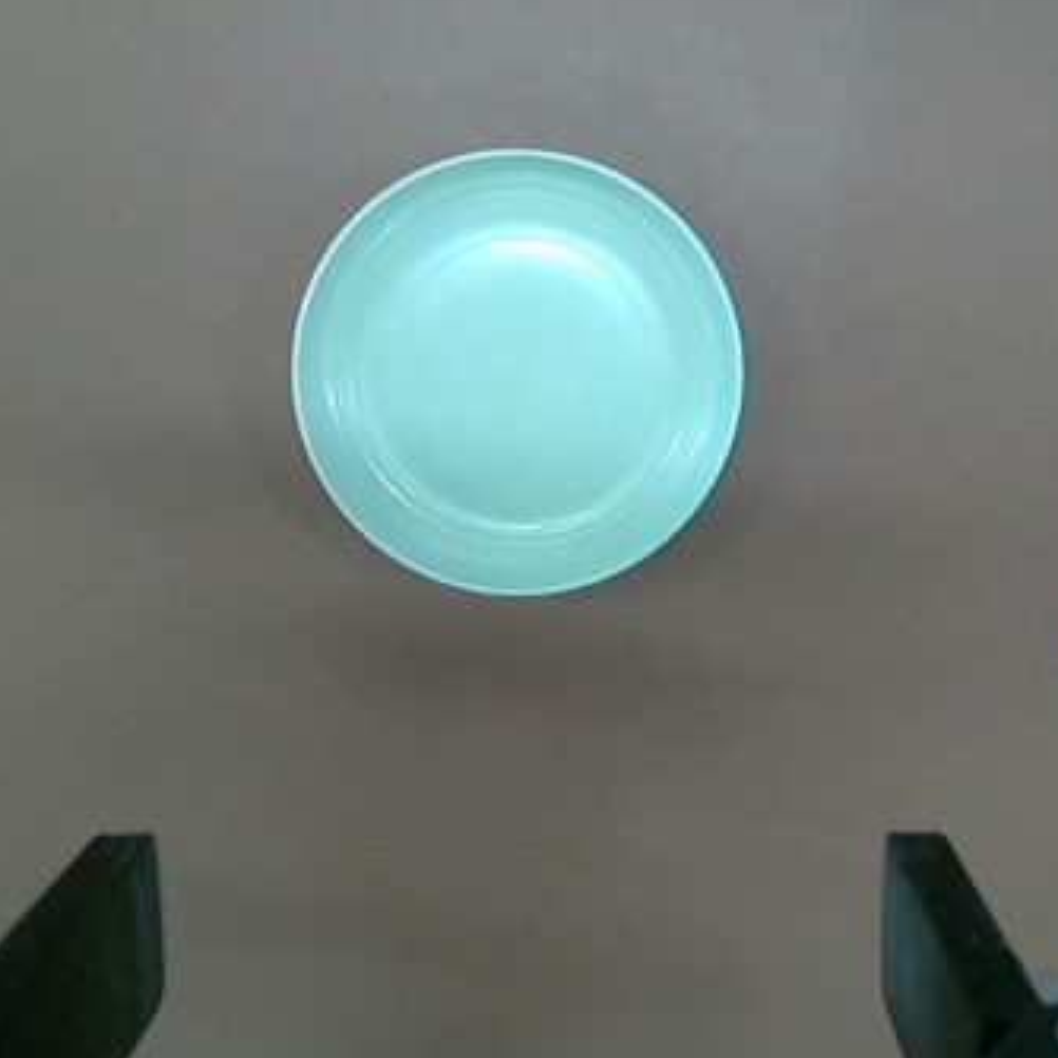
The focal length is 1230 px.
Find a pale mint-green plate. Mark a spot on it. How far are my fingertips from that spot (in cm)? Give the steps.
Where the fingertips would meet: at (525, 858), depth ≈ 16.4 cm
Pale mint-green plate: at (517, 334), depth ≈ 55.7 cm
Ahead = object depth - fingertip depth = 55.7 - 16.4 = 39.3 cm
Right of the fingertips ≈ -2.8 cm
Down from the fingertips ≈ -8.9 cm
Straight-line distance = √(ahead² + right² + down²) = √(39.3² + (-2.8)² + (-8.9)²) = 40.4 cm
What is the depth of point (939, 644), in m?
0.585
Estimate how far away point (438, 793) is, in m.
0.589
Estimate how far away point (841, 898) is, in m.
0.599
